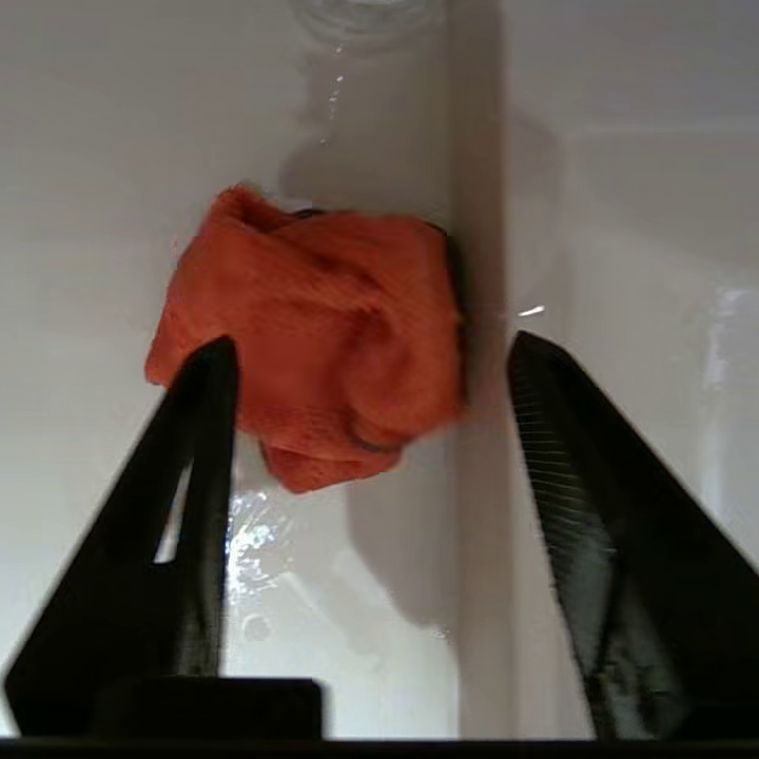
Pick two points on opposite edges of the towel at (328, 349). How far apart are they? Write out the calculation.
Real size ≈ 11.5 cm
Opposite edges: (160, 317), (464, 375)
Size in the image = √((464 - 160)² + (375 - 317)²) = 309 px
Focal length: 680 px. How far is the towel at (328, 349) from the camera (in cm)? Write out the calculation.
Depth = focal length · real size / size in the image = 680 · 11.5 / 309 = 25.3 cm
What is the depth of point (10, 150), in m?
0.280
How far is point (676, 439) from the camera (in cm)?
32.6
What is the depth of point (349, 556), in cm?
28.4
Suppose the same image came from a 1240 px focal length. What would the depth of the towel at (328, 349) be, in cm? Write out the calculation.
Depth = focal length · real size / size in the image = 1240 · 11.5 / 309 = 46.1 cm
